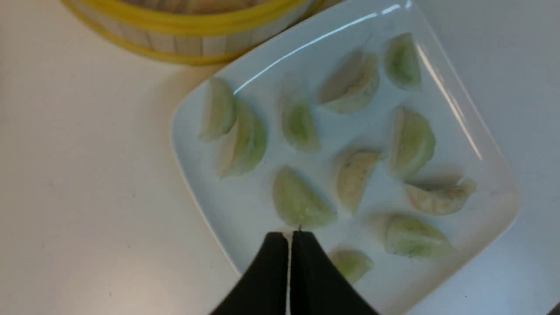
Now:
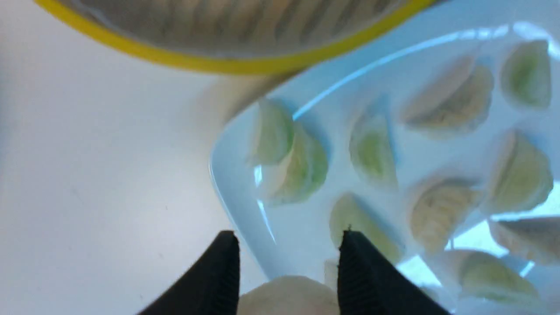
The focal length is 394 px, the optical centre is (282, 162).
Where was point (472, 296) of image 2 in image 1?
[397, 257]
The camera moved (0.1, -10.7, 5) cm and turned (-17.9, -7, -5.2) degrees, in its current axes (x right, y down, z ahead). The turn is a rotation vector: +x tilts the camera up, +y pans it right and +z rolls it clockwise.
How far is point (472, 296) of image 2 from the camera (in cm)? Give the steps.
In image 1: (397, 257)
Lens distortion: small
Without the rotation = (397, 257) rotated by (17.9, 7, 5.2) degrees = (444, 146)
Disparity in y = 146 − 296 = -150 px
Pixels from centre = 146 − 162 = -16 px
Depth = (focal length × move down − pixels from centre × move ahead) / disparity = (394 × (-10.7) − (-16) × 5) / (-150) = (-4215.8 − (-80)) / (-150) = -4135.8 / (-150) = 27.6 cm
